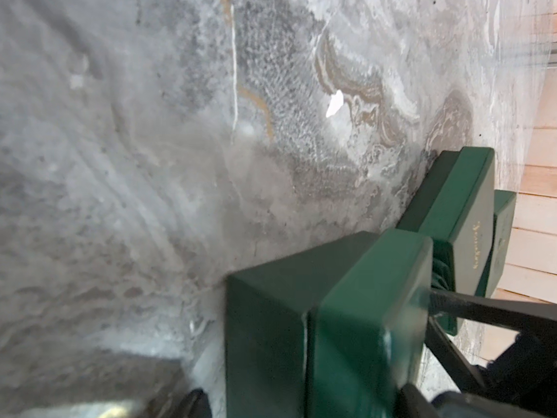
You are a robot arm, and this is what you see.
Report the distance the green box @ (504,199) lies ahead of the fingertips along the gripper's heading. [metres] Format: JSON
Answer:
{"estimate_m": 0.205}
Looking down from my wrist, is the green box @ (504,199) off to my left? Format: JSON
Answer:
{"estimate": false}
